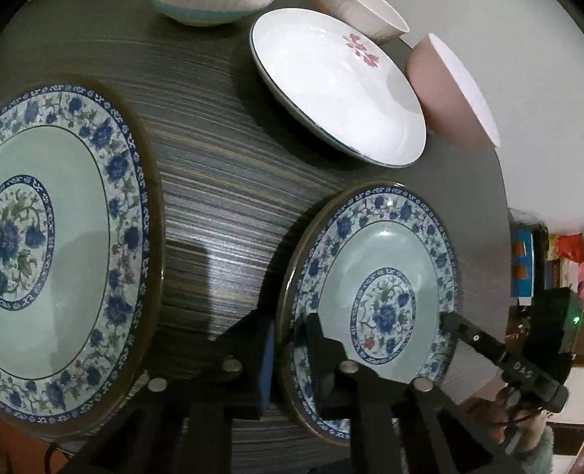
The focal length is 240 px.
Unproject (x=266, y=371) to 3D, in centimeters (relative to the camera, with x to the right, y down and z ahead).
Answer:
(-0.9, 4.8, 7.8)

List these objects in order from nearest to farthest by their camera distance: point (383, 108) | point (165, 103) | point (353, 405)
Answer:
point (353, 405) → point (165, 103) → point (383, 108)

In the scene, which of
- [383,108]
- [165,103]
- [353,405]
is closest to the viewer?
[353,405]

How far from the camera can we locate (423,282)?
0.18m

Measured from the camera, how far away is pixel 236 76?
5.78 inches

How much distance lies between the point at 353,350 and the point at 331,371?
8.6 cm

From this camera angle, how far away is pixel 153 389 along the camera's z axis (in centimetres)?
5.7

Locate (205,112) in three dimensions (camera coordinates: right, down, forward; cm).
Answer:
(-5.4, -7.9, 13.3)

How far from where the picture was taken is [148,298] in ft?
0.31

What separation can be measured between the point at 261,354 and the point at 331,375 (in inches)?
1.04

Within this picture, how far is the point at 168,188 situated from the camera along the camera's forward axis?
0.12 m

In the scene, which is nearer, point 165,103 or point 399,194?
point 165,103

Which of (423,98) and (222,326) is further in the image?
(423,98)

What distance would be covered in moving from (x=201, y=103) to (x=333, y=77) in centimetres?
12.4

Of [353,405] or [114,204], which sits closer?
[353,405]

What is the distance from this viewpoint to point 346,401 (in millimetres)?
62

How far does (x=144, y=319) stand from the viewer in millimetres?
93

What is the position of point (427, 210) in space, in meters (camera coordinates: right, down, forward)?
(0.106, -0.023, 0.172)

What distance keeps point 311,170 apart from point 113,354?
0.16 m

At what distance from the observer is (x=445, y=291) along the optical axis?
7.38 inches

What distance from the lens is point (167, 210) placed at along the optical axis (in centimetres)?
11.5

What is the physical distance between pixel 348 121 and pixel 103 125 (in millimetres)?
176

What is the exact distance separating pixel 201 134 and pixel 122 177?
0.174ft
